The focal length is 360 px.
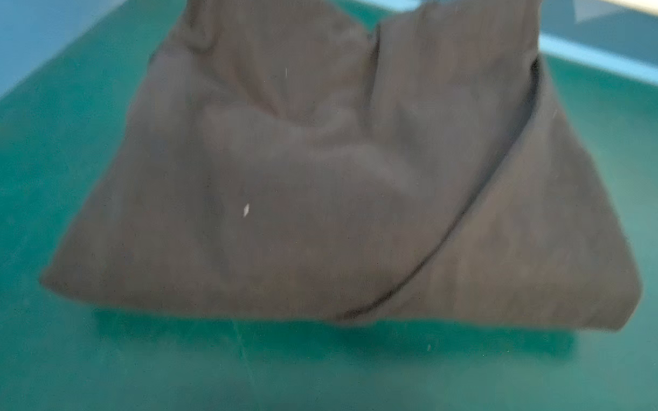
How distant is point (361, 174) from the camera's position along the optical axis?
0.495ft

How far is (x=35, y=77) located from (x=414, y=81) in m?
0.223

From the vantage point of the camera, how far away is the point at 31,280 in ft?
0.535

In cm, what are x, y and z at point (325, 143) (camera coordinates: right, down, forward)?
(-0.1, -2.5, 16.8)

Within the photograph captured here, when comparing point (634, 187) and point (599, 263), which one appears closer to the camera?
point (599, 263)

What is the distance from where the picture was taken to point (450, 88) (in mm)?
198

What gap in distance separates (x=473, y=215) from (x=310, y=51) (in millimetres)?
119

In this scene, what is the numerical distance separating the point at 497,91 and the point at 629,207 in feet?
0.408

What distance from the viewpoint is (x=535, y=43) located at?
20.3 cm

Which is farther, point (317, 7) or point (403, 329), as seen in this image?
point (317, 7)

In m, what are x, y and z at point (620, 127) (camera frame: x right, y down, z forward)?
(0.234, -0.058, 0.271)

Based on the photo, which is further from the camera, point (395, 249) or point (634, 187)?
point (634, 187)

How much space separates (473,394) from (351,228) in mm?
85

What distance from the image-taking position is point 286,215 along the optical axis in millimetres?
143

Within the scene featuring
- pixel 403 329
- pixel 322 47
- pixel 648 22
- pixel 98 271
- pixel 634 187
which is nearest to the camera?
pixel 98 271

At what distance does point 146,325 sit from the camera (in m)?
0.154

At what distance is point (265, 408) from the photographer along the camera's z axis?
0.137m

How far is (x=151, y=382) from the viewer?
0.462 ft

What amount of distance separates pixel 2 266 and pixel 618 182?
1.138ft

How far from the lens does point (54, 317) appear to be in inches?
6.07

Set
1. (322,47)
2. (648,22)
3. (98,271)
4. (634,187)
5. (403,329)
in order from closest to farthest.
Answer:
1. (98,271)
2. (403,329)
3. (322,47)
4. (634,187)
5. (648,22)

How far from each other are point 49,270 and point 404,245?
12.6cm

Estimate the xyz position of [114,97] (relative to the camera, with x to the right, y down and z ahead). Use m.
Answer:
(-0.125, -0.058, 0.237)
